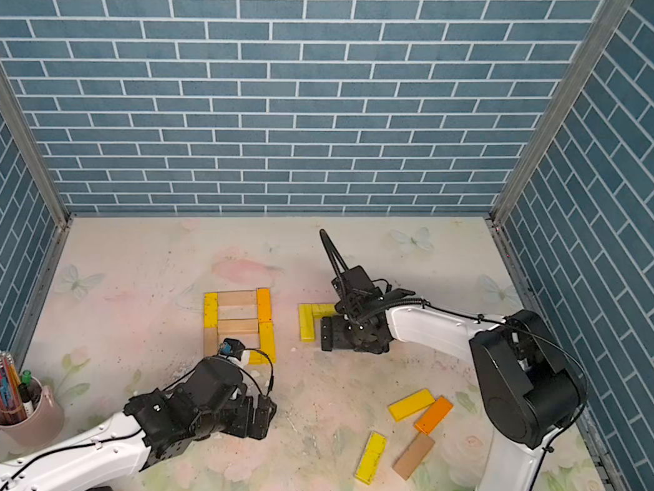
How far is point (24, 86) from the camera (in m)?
0.987
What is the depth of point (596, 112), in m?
0.922
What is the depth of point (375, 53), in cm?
92.9
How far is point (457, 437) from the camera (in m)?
0.870
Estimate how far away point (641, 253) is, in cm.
80.7
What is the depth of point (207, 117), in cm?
104.5
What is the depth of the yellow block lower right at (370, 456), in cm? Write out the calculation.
Physical span ≈ 9.0 cm
Endpoints: (362, 481), (379, 432)
Span in the image = √((379 − 362)² + (481 − 432)²) = 52 px
Focal length ≈ 460 px
Distance = focal length × physical span / span in the image = 460 × 9.0 / 52 = 79.6 cm
